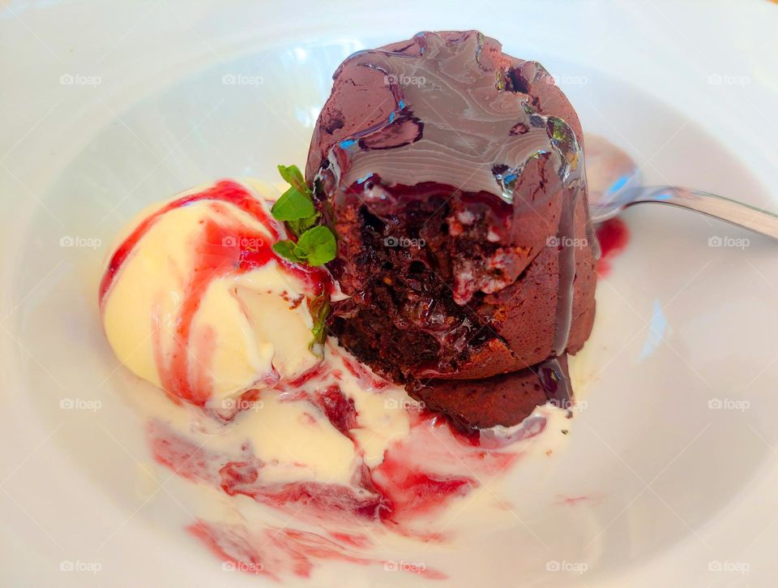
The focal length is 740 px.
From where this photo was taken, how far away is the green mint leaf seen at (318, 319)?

17.1 centimeters

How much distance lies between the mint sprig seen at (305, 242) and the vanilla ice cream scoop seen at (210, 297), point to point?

2.4 centimeters

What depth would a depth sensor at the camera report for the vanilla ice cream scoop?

15.4 centimeters

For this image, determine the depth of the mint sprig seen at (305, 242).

14.9 centimeters

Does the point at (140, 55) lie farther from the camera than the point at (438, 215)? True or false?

True

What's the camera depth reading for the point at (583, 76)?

19.7 centimeters

